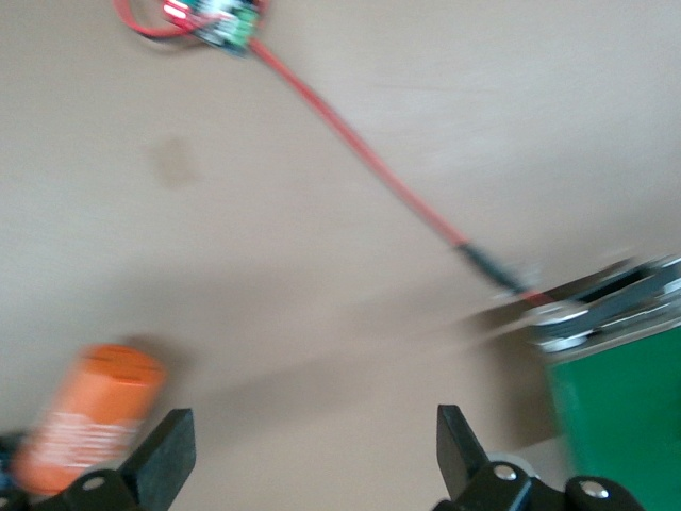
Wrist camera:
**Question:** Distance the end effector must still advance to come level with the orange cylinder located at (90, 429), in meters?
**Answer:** That'd be 0.078 m.

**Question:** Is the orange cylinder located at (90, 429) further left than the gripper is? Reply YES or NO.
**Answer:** YES

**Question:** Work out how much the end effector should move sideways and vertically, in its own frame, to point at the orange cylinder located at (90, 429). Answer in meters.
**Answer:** It's 0.142 m left and 0.047 m down in the gripper's frame.

